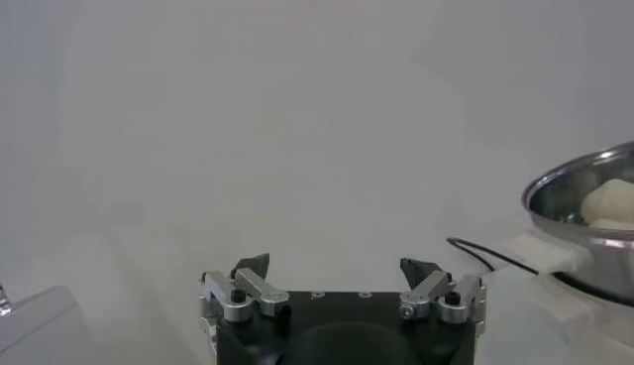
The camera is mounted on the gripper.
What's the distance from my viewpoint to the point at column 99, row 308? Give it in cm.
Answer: 72.7 cm
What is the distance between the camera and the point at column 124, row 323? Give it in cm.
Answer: 73.1 cm
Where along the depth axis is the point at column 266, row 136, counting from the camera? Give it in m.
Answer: 0.641 m
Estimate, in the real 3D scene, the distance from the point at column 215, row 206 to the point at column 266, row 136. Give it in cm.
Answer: 18.1 cm
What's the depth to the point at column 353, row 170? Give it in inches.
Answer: 25.5 in
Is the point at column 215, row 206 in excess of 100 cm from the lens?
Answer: No
